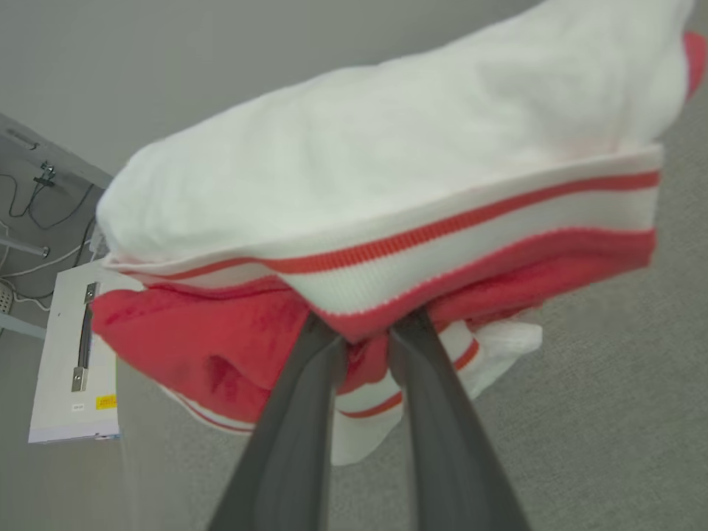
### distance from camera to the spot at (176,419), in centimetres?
About 31.3cm from the camera.

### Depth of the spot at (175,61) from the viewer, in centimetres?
39.6cm from the camera.

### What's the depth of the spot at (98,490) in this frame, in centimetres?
Its depth is about 76.0cm.

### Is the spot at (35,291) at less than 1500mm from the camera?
Yes

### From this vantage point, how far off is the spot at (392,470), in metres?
Roughly 0.236m.

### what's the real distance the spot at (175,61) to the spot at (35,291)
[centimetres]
I'd say 99.3cm.

